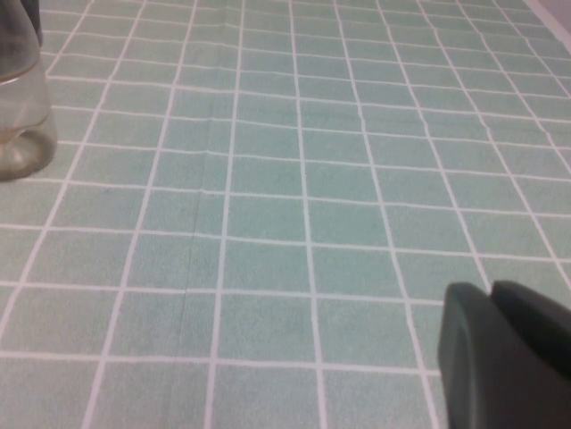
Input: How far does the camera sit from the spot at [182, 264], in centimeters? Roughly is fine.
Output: The depth is 30 centimeters.
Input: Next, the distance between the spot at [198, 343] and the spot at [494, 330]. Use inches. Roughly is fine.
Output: Straight line: 7 inches.
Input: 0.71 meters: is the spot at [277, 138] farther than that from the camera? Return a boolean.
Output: False
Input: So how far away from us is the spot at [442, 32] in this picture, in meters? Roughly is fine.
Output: It's roughly 0.57 meters from the lens.
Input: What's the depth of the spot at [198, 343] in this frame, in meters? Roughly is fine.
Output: Its depth is about 0.26 meters.
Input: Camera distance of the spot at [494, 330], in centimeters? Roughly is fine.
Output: I'd estimate 9 centimeters.
